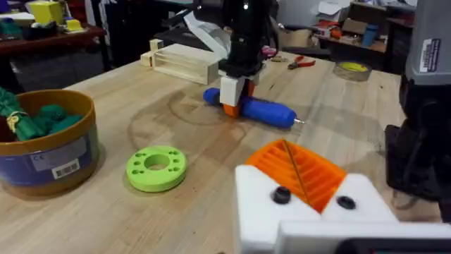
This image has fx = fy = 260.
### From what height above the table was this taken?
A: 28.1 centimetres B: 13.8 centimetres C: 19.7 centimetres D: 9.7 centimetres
A

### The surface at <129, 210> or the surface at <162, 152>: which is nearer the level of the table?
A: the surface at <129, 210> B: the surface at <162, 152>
A

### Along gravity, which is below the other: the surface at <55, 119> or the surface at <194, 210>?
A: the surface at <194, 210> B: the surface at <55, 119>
A

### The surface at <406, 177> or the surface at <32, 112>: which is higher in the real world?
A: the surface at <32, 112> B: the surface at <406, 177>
A

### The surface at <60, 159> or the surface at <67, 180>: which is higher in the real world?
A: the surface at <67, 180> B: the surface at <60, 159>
B

